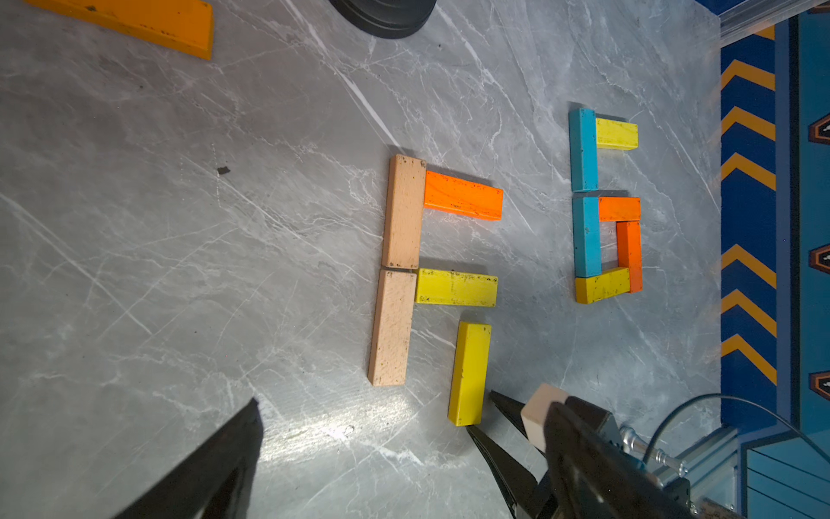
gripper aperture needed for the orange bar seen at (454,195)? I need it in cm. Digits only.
3.0
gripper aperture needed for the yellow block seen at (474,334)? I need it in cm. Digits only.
3.2
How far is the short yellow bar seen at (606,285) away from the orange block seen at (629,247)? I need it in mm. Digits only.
67
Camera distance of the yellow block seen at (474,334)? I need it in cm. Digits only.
27.7
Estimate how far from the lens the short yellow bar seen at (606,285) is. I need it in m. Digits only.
0.360
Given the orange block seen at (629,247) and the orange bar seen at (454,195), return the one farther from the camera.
orange block
